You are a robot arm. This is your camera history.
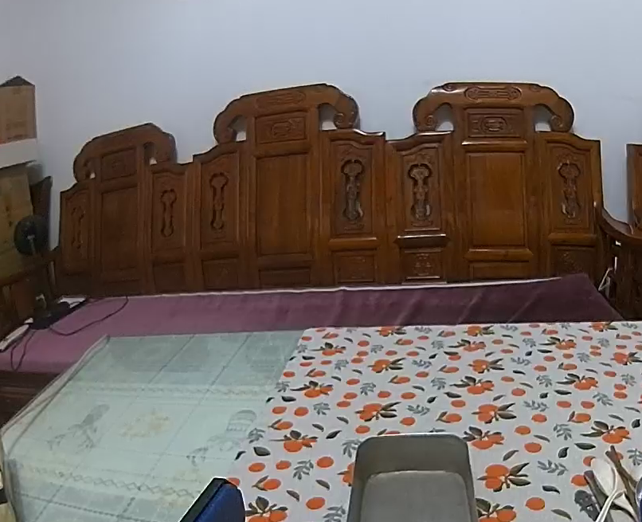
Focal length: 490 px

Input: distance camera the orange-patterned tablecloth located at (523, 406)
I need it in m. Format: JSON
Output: {"result_m": 0.62}
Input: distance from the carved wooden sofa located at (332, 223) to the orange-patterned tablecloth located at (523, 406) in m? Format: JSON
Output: {"result_m": 1.09}
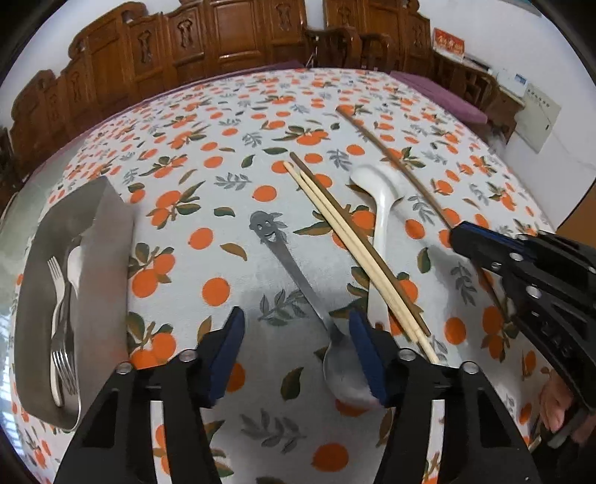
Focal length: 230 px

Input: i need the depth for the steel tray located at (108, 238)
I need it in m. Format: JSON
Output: {"result_m": 0.13}
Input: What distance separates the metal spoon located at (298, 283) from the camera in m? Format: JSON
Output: {"result_m": 0.15}
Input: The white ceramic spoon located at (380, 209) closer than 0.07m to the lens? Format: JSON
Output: {"result": false}
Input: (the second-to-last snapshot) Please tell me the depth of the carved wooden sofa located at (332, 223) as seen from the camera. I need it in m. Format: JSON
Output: {"result_m": 1.63}
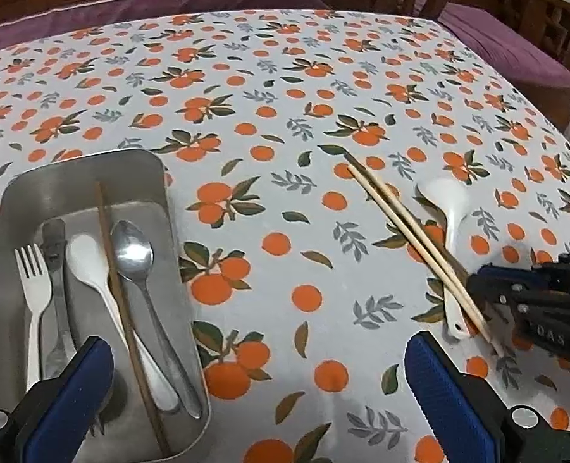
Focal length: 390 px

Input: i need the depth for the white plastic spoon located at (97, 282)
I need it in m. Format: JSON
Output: {"result_m": 0.23}
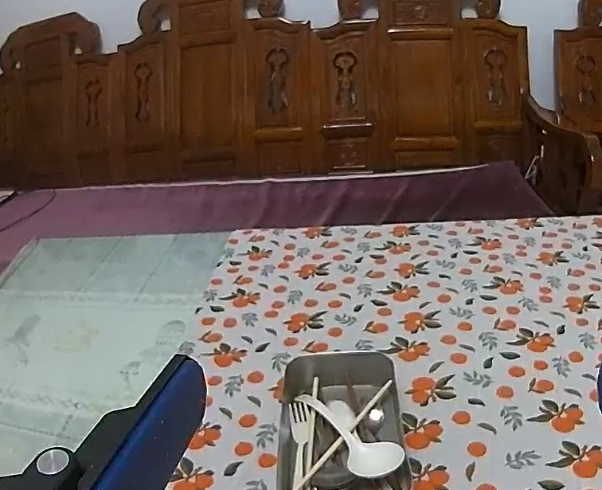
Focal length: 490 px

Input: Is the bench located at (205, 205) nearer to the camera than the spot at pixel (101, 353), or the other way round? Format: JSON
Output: {"result": "spot at pixel (101, 353)"}
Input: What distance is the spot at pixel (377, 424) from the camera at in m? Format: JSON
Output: {"result_m": 0.51}
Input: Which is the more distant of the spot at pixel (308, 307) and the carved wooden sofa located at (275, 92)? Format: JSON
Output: {"result": "carved wooden sofa located at (275, 92)"}
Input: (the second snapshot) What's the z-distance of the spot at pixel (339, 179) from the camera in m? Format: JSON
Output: {"result_m": 0.21}
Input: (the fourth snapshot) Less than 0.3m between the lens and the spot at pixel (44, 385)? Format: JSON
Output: {"result": false}
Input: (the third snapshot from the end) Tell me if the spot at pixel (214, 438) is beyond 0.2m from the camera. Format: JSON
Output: {"result": false}
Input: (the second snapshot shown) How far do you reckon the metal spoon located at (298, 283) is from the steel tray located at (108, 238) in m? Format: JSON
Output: {"result_m": 0.15}
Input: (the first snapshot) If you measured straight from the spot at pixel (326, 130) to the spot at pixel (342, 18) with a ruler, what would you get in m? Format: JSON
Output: {"result_m": 0.41}
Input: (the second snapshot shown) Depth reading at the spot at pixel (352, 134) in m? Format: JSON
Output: {"result_m": 0.25}
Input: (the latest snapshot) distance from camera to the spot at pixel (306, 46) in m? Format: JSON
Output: {"result_m": 1.49}
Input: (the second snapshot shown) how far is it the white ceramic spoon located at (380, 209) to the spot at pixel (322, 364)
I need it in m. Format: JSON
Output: {"result_m": 0.12}
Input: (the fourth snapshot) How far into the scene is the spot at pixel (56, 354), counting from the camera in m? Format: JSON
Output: {"result_m": 0.69}
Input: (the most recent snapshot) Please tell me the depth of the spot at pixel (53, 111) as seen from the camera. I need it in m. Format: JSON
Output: {"result_m": 1.68}
